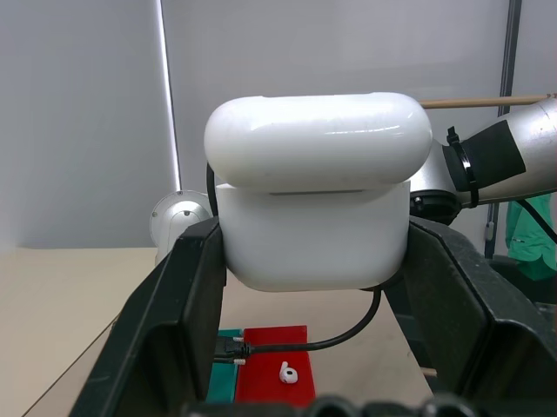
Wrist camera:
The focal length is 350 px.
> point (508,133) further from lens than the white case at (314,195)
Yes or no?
yes
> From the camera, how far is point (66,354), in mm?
379 millimetres
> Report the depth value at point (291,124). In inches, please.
3 inches
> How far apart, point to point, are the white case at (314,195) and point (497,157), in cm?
22 centimetres
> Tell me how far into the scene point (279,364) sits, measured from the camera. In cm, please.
34 centimetres
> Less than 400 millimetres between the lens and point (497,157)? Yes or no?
yes
